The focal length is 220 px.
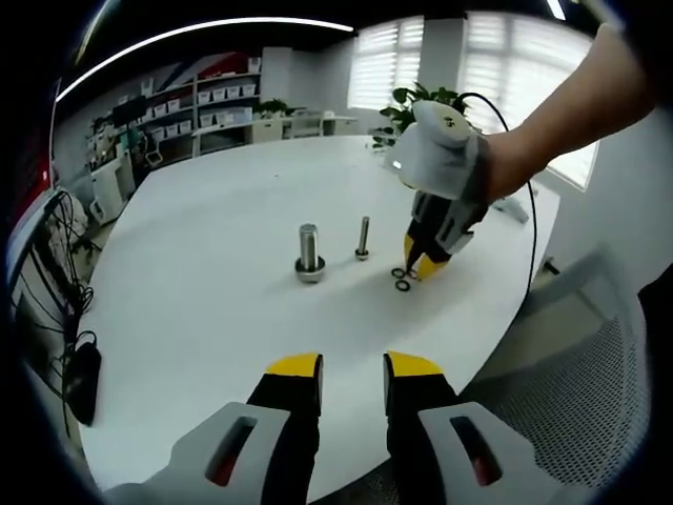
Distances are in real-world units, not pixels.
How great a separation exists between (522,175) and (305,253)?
243 mm

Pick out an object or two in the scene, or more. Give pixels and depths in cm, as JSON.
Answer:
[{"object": "tabletop", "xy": [200, 284], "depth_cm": 23.8}]

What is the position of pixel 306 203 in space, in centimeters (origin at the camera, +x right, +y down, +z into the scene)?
(-8.5, -10.4, 42.4)

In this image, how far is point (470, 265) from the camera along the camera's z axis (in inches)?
12.41

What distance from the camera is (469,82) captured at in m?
1.740

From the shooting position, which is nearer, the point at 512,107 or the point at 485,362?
the point at 485,362

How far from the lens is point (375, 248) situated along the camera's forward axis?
0.327 metres

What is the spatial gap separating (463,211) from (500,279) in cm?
18.5

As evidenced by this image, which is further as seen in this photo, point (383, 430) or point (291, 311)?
point (291, 311)

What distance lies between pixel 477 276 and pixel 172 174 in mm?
980

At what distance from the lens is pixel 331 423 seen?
5.57 inches

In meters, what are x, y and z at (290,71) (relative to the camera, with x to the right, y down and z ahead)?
(-1.255, -3.938, 3.384)

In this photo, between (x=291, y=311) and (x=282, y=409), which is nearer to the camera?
(x=282, y=409)

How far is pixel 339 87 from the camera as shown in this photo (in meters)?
3.485

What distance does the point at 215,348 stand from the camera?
17.8 centimetres

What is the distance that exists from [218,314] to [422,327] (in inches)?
8.85

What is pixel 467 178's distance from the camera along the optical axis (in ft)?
0.508

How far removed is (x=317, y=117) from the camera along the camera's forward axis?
2.609 m
